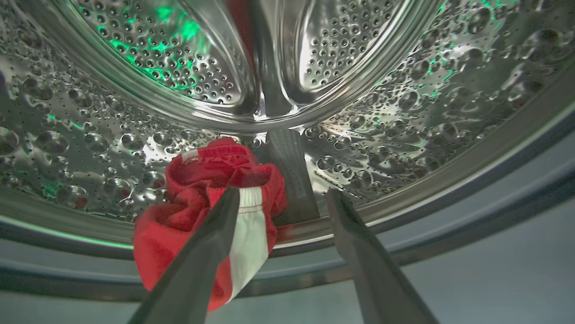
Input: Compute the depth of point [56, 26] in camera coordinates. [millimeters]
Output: 212 mm
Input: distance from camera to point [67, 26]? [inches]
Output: 8.5 in
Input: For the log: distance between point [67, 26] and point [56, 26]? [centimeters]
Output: 1.0 cm
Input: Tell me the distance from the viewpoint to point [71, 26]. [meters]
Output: 0.217 m
